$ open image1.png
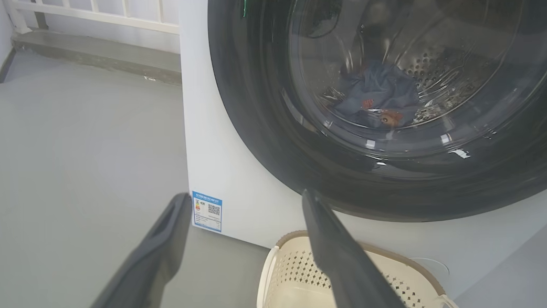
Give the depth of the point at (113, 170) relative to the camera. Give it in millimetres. 677
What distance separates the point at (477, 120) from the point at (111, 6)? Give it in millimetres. 1440
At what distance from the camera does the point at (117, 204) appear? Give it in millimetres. 589
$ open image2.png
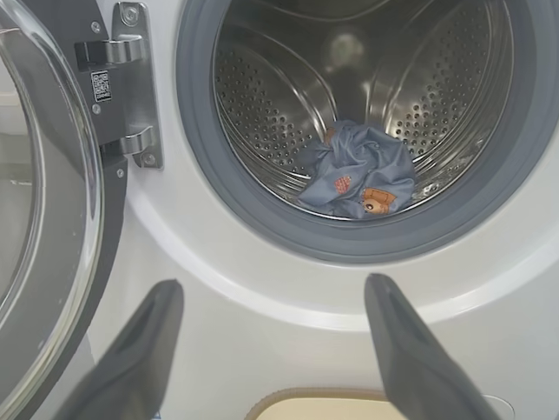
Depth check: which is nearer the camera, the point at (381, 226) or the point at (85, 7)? point at (85, 7)
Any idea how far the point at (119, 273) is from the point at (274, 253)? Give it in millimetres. 184
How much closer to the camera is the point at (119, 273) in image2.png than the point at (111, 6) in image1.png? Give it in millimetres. 650
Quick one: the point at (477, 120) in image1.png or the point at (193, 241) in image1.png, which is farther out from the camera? point at (193, 241) in image1.png
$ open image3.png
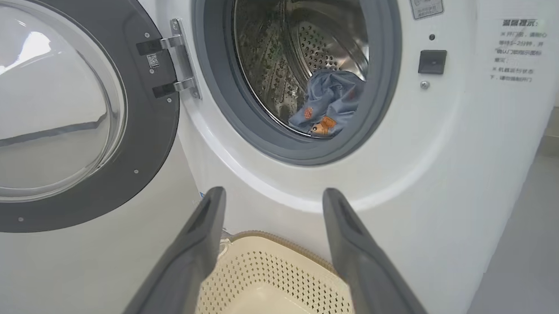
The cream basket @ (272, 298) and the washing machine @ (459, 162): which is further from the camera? cream basket
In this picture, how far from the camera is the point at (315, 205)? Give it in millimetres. 474
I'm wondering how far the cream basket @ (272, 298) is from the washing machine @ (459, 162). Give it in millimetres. 475
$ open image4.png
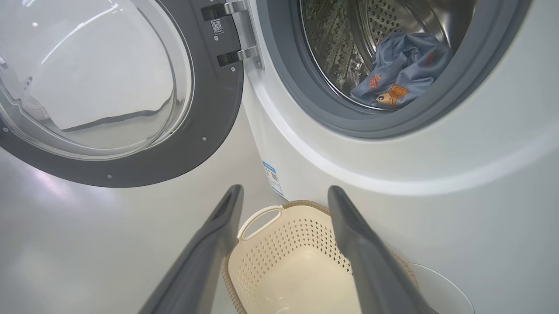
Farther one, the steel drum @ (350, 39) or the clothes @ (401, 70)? steel drum
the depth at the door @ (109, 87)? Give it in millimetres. 358
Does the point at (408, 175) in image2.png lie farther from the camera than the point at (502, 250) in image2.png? yes
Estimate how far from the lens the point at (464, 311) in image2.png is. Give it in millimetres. 456
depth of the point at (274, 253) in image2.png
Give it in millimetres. 483
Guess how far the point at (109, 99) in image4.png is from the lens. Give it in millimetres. 367
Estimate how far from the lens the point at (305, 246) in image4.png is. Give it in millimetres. 538
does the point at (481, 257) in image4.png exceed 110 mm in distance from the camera yes
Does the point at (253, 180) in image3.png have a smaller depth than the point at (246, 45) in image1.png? no
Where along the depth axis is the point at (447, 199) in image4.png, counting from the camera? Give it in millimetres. 239
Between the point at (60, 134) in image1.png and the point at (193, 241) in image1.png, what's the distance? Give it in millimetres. 579
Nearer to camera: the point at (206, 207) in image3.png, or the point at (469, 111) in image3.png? point at (206, 207) in image3.png
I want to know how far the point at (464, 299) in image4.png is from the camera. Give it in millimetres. 288
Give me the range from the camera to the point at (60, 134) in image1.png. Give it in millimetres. 742
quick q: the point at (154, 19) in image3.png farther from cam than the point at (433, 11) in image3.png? yes
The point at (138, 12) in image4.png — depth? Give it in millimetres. 323
